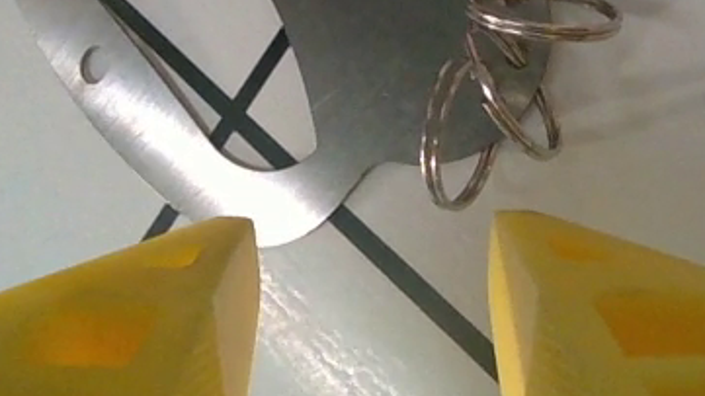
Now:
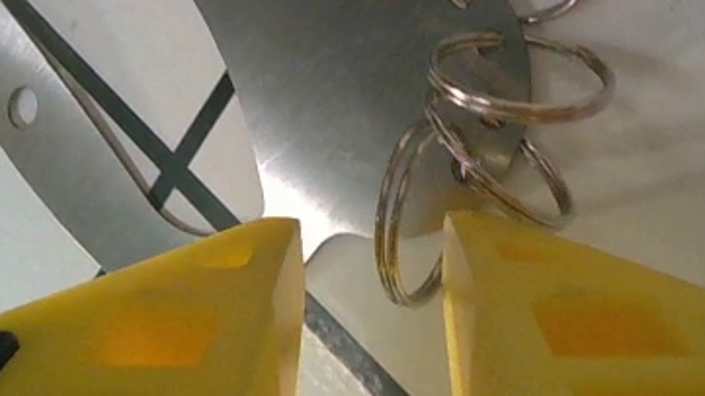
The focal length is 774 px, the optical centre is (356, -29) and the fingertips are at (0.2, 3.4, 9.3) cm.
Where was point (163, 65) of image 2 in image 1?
[224, 24]
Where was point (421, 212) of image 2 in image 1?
[457, 140]
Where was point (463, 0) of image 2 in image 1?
out of view
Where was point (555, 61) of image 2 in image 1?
[571, 9]
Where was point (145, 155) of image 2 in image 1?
[207, 103]
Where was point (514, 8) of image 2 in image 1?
out of view
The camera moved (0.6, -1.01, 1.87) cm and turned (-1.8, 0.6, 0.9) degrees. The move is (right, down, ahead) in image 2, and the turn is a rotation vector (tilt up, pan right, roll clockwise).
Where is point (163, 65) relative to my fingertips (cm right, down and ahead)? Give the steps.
Match in image 1: (224, 24)
Lens distortion: small
Without the rotation = (224, 24) rotated by (1.8, -0.6, -0.9) degrees = (217, 2)
Shift in y = 2 - 65 = -63 px
Pixels from centre = 2 - (-29) = 31 px
Depth = (focal length * move down - pixels from centre * move ahead) / shift = (774 * (-1.01) - 31 * 1.87) / (-63) = (-781.74 - 57.97) / (-63) = -839.71 / (-63) = 13.3 cm
Right of the camera = (x - centre x) * depth / focal length = (163 - 356) * 13.3 / 774 = -3.3 cm
Down from the camera = (y - centre y) * depth / focal length = (65 - (-29)) * 13.3 / 774 = 1.6 cm
Offset = (right, down, depth) - fingertips = (-3.3, 1.6, 13.3) - (0.2, 3.4, 9.3) = (-3.5, -1.8, 4.0) cm
If I closed now, would that point be between the fingertips? no
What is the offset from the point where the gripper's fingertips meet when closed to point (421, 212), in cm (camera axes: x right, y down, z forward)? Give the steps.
Match in image 1: (457, 140)
Lens distortion: small
Without the rotation = (457, 140) rotated by (1.8, -0.6, -0.9) degrees = (451, 113)
Shift in y = 113 - 212 = -99 px
Pixels from centre = 113 - (-29) = 142 px
Depth = (focal length * move down - pixels from centre * move ahead) / shift = (774 * (-1.01) - 142 * 1.87) / (-99) = (-781.74 - 265.54) / (-99) = -1047.28 / (-99) = 10.6 cm
Right of the camera = (x - centre x) * depth / focal length = (421 - 356) * 10.6 / 774 = 0.9 cm
Down from the camera = (y - centre y) * depth / focal length = (212 - (-29)) * 10.6 / 774 = 3.3 cm
Offset = (right, down, depth) - fingertips = (0.9, 3.3, 10.6) - (0.2, 3.4, 9.3) = (0.7, -0.1, 1.3) cm
If I closed now, would that point be between the fingertips? maybe
